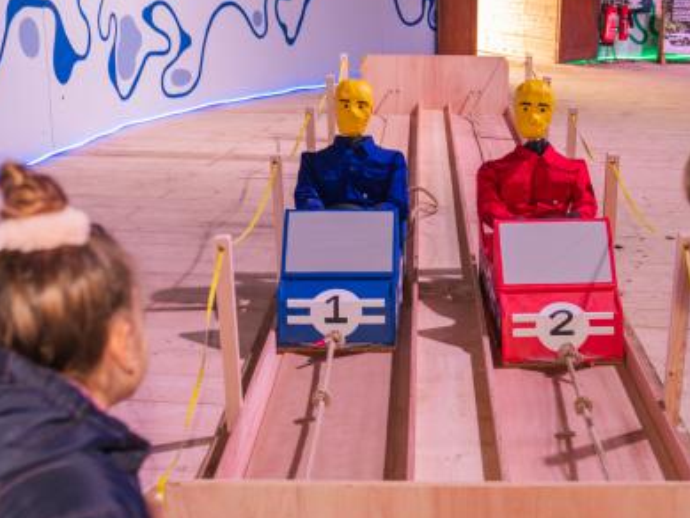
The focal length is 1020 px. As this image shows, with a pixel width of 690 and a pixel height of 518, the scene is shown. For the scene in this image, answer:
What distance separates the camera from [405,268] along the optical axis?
4.94 metres

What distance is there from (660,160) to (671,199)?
1.23 m

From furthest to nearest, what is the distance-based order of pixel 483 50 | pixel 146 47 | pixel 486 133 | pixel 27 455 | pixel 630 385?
pixel 483 50, pixel 146 47, pixel 486 133, pixel 630 385, pixel 27 455

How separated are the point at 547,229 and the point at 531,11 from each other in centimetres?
1118

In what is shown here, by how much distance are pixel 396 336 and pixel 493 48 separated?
12282 millimetres

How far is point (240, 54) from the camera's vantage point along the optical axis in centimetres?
1089

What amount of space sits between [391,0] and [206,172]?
225 inches

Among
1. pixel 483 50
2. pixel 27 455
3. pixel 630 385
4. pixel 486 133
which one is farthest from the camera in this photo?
pixel 483 50

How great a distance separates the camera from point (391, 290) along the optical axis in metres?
4.00

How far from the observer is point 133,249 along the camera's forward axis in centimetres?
579

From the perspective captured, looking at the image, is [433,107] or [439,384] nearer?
[439,384]

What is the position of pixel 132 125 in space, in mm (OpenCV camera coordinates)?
(-1909, -1212, 9463)

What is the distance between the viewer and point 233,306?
347cm

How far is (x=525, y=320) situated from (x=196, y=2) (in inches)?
278

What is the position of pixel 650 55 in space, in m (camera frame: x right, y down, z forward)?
(4.39, -2.93, 14.31)

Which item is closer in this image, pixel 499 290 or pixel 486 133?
pixel 499 290

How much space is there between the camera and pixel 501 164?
15.4 feet

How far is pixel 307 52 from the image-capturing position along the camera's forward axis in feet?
38.7

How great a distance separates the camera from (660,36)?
1390 cm

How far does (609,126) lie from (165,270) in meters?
5.26

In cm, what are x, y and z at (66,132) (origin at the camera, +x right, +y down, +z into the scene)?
(-222, -102, 844)

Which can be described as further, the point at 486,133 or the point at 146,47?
the point at 146,47

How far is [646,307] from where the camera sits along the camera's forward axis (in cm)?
486
